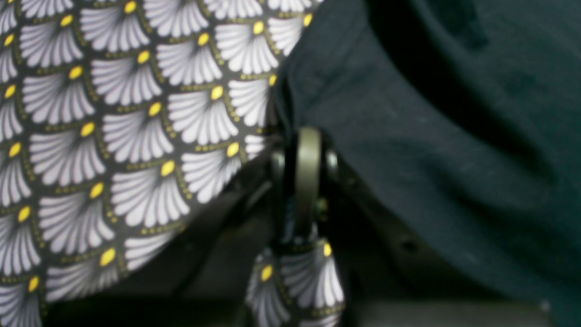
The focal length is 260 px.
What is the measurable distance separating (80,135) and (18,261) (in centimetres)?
5.2

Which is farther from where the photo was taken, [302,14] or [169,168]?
[302,14]

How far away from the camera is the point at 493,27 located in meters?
0.14

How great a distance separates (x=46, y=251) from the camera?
0.10m

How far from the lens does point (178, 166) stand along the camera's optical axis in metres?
0.11

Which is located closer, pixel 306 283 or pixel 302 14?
pixel 306 283

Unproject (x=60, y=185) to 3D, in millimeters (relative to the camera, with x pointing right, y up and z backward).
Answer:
(-93, -9, -107)

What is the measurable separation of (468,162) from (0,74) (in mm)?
212

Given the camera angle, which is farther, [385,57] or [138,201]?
[385,57]

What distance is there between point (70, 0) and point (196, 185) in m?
0.11

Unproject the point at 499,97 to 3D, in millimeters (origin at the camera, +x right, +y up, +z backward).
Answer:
(104, 33, -127)

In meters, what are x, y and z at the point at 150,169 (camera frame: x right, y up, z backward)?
(-0.059, -0.003, -0.112)

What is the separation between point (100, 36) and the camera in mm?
122

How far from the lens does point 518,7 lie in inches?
5.72

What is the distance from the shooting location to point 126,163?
0.11 meters

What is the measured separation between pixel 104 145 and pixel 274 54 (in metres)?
0.09

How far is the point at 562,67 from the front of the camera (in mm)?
138

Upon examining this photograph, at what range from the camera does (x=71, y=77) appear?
0.12 m

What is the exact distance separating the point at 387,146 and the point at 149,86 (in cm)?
11.1

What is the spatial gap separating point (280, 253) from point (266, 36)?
0.338 feet

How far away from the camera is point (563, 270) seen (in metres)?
0.12
